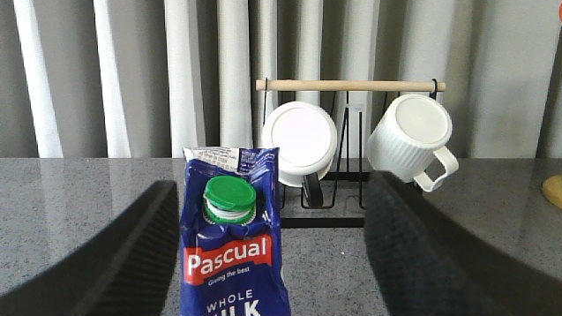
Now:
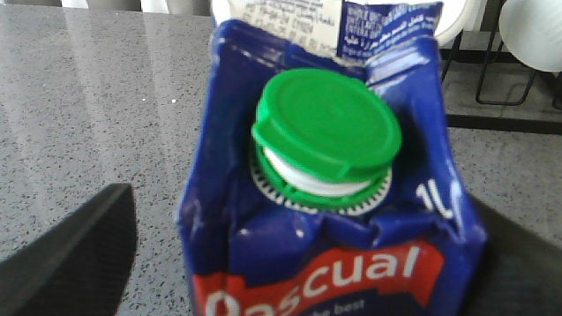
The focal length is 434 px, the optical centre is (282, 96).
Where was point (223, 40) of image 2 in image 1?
[190, 167]
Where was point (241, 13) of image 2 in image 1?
[197, 156]
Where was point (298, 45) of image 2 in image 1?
[220, 167]
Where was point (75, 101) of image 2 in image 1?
[60, 230]
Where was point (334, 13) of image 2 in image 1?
[236, 154]
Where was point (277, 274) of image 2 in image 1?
[213, 247]
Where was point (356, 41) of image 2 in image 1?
[245, 165]
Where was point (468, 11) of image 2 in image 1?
[333, 145]
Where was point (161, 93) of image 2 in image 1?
hidden
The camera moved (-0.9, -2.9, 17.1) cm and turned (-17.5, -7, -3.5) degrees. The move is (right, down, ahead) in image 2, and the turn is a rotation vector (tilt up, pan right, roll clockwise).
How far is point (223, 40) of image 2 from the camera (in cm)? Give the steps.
Same point in image 1: (190, 167)
Lens distortion: small
Without the rotation = (190, 167) rotated by (17.5, 7, 3.5) degrees = (245, 29)
Disparity in x = 245 − 223 = 22 px
Pixels from centre = 245 − 282 = -37 px
Depth = (focal length × move right − pixels from centre × move ahead) ÷ disparity = (434 × (-0.9) − (-37) × 17.1) ÷ 22 = (-390.6 − (-632.7)) ÷ 22 = 242.1 ÷ 22 = 11.0 cm
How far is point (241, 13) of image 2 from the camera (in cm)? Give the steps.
Same point in image 1: (197, 156)
Lens distortion: small
Without the rotation = (197, 156) rotated by (17.5, 7, 3.5) degrees = (252, 19)
Disparity in x = 252 − 241 = 11 px
Pixels from centre = 252 − 282 = -30 px
Depth = (focal length × move right − pixels from centre × move ahead) ÷ disparity = (434 × (-0.9) − (-30) × 17.1) ÷ 11 = (-390.6 − (-513)) ÷ 11 = 122.4 ÷ 11 = 11.1 cm
